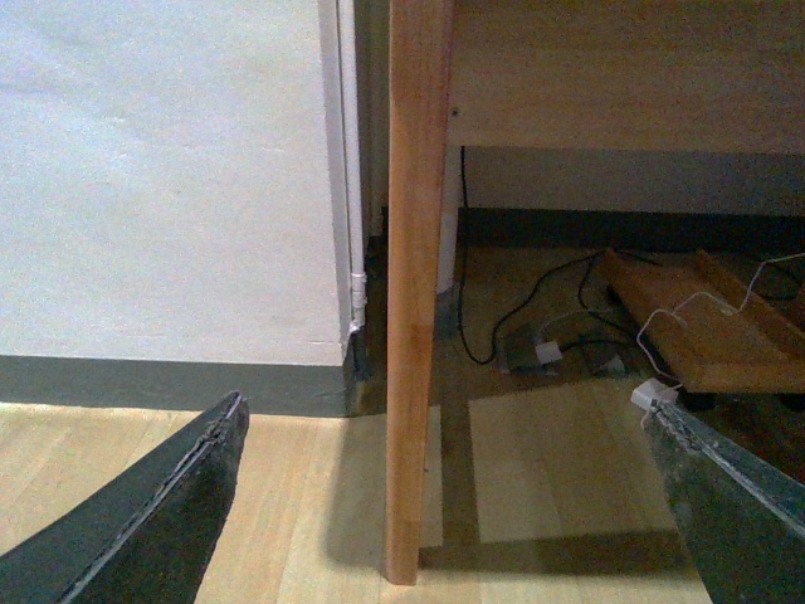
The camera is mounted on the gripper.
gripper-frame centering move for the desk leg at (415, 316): right by 3 mm, down by 147 mm
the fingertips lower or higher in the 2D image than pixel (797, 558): higher
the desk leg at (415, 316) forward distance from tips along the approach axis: 285 mm
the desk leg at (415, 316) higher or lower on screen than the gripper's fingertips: higher
